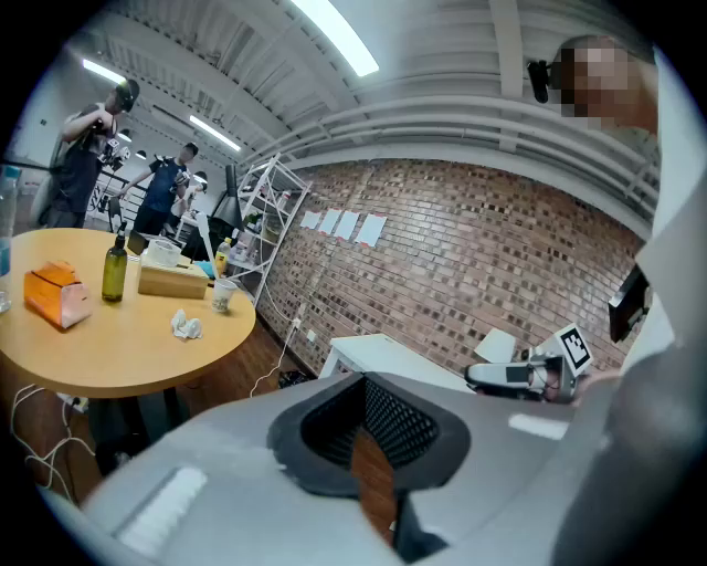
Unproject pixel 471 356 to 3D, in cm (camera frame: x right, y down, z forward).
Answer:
(71.2, 43.8, 89.5)

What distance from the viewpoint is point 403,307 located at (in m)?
1.19

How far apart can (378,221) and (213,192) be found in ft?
15.95

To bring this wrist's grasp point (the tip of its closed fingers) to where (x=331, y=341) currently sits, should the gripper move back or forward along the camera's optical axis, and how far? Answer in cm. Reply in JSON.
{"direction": "forward", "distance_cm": 60.0}

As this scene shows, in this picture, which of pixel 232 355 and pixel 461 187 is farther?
pixel 461 187

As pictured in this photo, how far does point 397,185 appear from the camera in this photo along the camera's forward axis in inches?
56.66

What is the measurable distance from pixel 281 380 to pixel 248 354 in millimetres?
461

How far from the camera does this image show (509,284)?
33.67 inches

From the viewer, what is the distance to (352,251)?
152.1 centimetres

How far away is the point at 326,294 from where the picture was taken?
5.153 ft

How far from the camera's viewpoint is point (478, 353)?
2.480 ft

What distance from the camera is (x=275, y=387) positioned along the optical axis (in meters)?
1.15

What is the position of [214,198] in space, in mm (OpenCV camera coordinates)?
(-3847, -2390, 3351)

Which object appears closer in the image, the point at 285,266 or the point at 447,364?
the point at 447,364

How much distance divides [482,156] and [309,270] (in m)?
2.03

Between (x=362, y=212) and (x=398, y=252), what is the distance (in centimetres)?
59.8

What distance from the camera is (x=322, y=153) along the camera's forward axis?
7.691ft

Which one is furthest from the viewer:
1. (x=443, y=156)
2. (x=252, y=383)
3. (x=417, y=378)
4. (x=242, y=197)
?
(x=242, y=197)

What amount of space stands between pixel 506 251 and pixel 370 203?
123.4 centimetres

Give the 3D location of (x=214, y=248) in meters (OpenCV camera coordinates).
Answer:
(-1.442, -0.395, 1.356)

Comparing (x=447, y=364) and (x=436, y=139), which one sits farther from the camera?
(x=436, y=139)

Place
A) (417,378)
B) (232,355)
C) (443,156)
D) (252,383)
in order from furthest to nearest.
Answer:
(443,156), (252,383), (417,378), (232,355)

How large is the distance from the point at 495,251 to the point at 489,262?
93 millimetres

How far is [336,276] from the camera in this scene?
155.6cm

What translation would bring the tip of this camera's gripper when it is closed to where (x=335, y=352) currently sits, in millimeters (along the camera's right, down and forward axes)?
(-111, 237, 605)

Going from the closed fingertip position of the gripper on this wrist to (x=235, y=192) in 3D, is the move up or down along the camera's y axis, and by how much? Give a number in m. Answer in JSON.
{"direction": "up", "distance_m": 0.474}

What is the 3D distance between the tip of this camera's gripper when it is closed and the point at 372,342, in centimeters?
85.5
